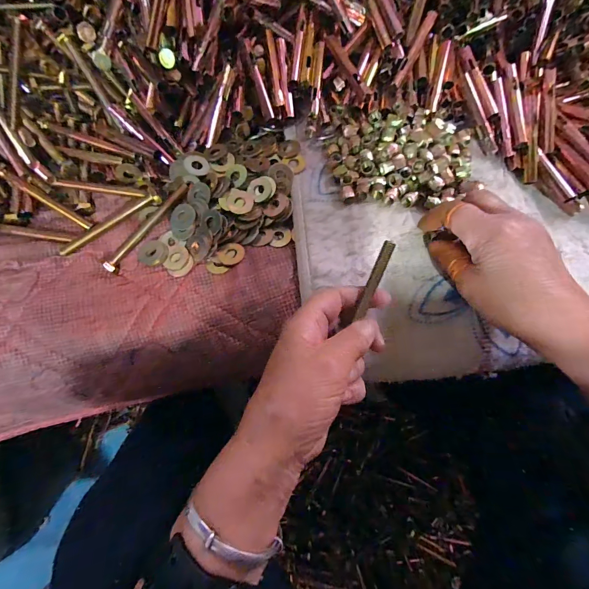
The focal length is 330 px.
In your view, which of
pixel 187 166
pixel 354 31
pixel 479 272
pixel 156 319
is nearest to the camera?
pixel 479 272

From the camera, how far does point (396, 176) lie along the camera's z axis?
0.299 meters

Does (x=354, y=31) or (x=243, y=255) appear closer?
(x=243, y=255)

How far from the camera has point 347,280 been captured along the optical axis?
0.279 meters

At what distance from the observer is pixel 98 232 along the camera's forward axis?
30.6 centimetres

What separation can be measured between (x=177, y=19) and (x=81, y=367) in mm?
327

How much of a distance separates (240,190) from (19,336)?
8.99 inches

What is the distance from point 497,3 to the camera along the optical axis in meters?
0.333

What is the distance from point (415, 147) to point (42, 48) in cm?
39.5

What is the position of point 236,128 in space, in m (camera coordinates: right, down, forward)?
(-0.060, -0.172, 0.326)

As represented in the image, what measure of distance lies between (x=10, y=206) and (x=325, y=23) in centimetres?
37.3

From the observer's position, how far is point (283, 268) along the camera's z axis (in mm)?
288

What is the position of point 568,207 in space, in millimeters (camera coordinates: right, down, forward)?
(262, -84, 310)

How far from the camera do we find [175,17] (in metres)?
0.284

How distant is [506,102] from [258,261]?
29.0cm

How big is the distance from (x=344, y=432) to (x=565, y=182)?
21.71 inches

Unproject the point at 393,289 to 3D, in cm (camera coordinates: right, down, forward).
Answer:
(8.4, -0.5, 27.8)

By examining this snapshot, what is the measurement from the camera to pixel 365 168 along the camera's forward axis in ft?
0.995

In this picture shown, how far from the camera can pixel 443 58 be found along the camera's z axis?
0.315 metres

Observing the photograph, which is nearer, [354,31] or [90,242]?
[90,242]

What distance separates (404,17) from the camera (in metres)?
0.320

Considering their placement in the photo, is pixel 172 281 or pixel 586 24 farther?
pixel 586 24

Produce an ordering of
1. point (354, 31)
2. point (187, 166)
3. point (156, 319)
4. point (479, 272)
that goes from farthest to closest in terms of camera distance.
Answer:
point (354, 31) → point (187, 166) → point (156, 319) → point (479, 272)
